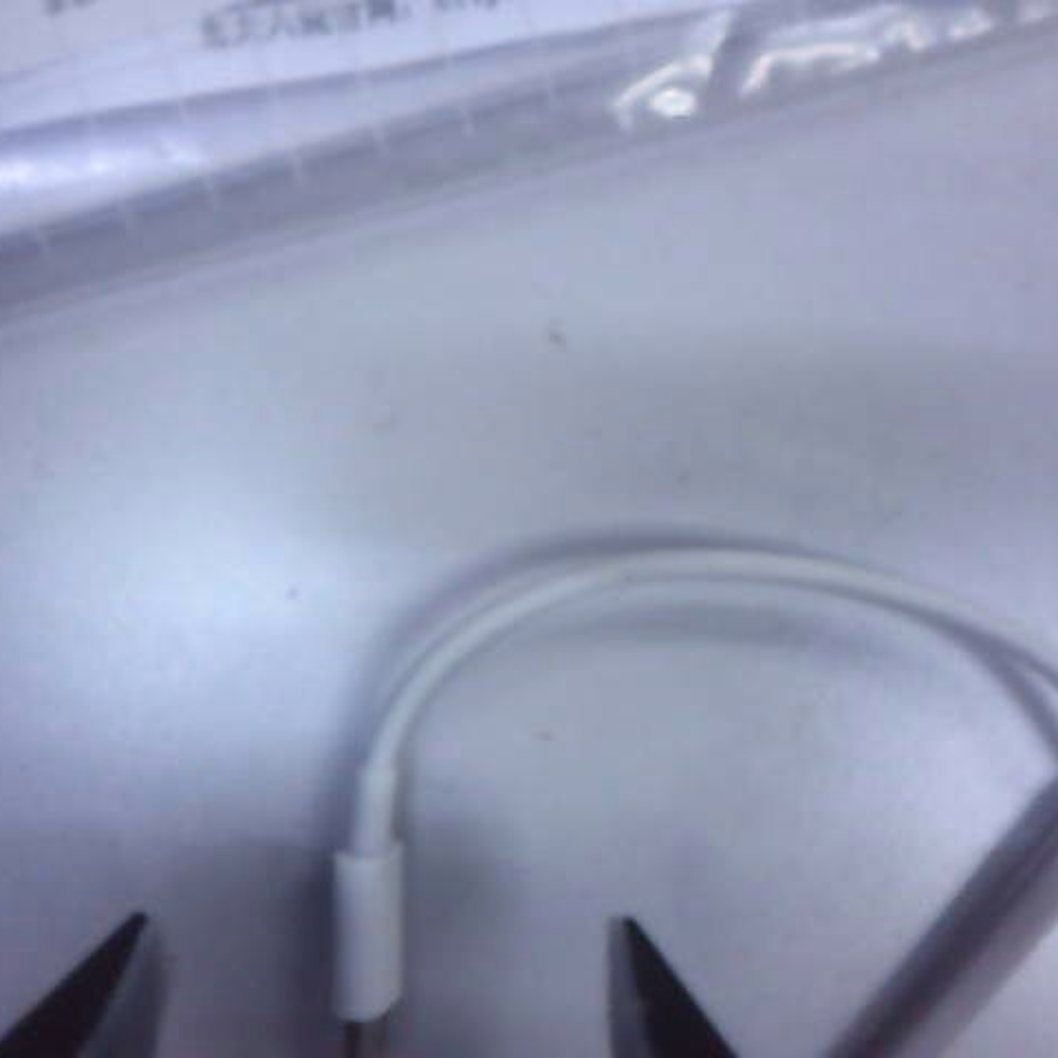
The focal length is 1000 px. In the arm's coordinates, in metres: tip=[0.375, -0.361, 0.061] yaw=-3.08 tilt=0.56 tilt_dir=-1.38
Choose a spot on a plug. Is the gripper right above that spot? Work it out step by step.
Plug: pixel (366, 937)
Where the gripper would land: (419, 854)
Gap right in the image ≈ -0.005 m
Gap up in the image ≈ -0.010 m
Image right, in the arm's axes = (cos(yaw), sin(yaw)) = (cos(-3.08), sin(-3.08)) = (-0.998, -0.062)
Image up, in the arm's axes = (-sin(yaw), cos(yaw)) = (0.062, -0.998)
Move = gap right × image right + gap up × image up = -0.005 × (-0.998, -0.062) + (-0.010) × (0.062, -0.998) = (0.004, 0.010) m
Target = tip + move = (0.375, -0.361) + (0.004, 0.010) = (0.379, -0.351) m
Length of the move = √(0.004² + 0.010²) = 0.011 m
Lined up (within 0.02 m)? 0.011 < 0.02, so yes
